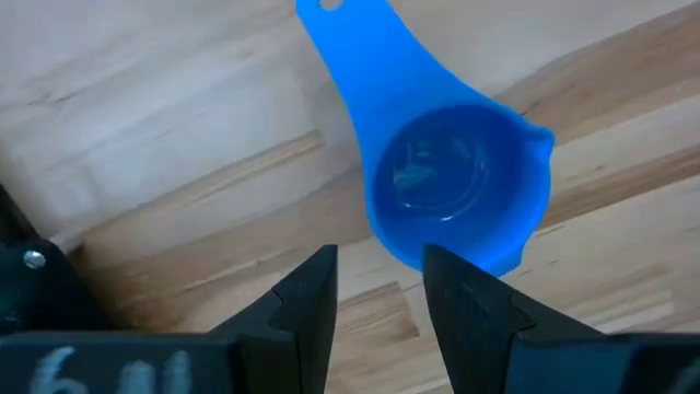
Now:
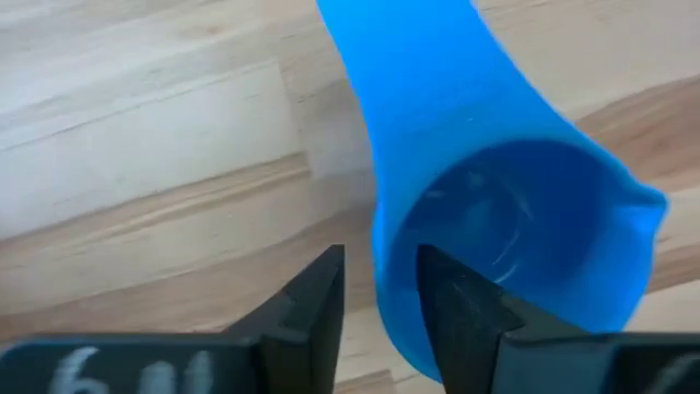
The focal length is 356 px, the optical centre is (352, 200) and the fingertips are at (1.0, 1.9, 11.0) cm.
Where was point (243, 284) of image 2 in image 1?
[288, 225]
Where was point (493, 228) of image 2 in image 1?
[456, 169]
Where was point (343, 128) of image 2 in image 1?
[341, 111]
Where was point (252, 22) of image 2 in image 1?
[270, 46]
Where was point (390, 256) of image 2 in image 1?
[376, 203]
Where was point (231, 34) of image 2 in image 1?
[258, 56]
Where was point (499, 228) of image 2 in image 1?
[461, 170]
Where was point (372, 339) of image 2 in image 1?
[379, 260]
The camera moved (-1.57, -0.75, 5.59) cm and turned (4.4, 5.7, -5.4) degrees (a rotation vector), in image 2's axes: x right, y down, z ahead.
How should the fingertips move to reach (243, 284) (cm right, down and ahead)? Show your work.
In image 1: (288, 225)
Lens distortion: small
Without the rotation = (288, 225) rotated by (-4.4, -5.7, 5.4) degrees = (247, 246)
Shift in y = 246 - 284 = -38 px
Pixels from centre = 246 - 200 = 46 px
Depth = (focal length * move down - pixels from centre * move ahead) / shift = (356 * (-0.75) - 46 * 5.59) / (-38) = (-267 - 257.14) / (-38) = -524.14 / (-38) = 13.8 cm
Right of the camera = (x - centre x) * depth / focal length = (243 - 352) * 13.8 / 356 = -4.2 cm
Down from the camera = (y - centre y) * depth / focal length = (284 - 200) * 13.8 / 356 = 3.3 cm
Offset = (right, down, depth) - fingertips = (-4.2, 3.3, 13.8) - (1.0, 1.9, 11.0) = (-5.2, 1.4, 2.8) cm
If I closed now, would that point be between the fingertips? no
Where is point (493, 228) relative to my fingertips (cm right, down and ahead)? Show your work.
In image 1: (456, 169)
Lens distortion: small
Without the rotation = (456, 169) rotated by (-4.4, -5.7, 5.4) degrees = (419, 205)
Shift in x = 419 - 493 = -74 px
Pixels from centre = 419 - 352 = 67 px
Depth = (focal length * move right - pixels from centre * move ahead) / shift = (356 * (-1.57) - 67 * 5.59) / (-74) = (-558.92 - 374.53) / (-74) = -933.45 / (-74) = 12.6 cm
Right of the camera = (x - centre x) * depth / focal length = (493 - 352) * 12.6 / 356 = 5.0 cm
Down from the camera = (y - centre y) * depth / focal length = (228 - 200) * 12.6 / 356 = 1.0 cm
Offset = (right, down, depth) - fingertips = (5.0, 1.0, 12.6) - (1.0, 1.9, 11.0) = (4.0, -0.9, 1.6) cm
If I closed now, would that point be between the fingertips? no
